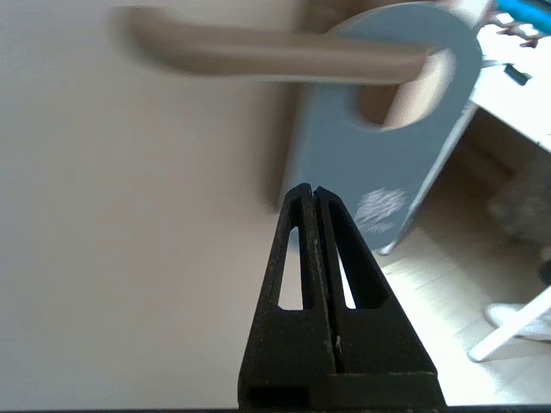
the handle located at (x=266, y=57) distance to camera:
6 in
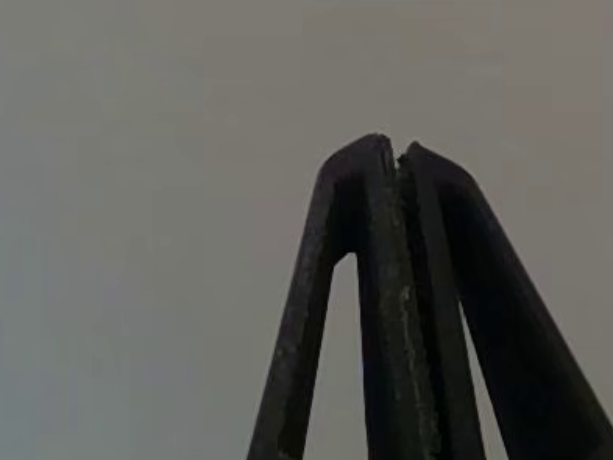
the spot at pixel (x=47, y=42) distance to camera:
18 in
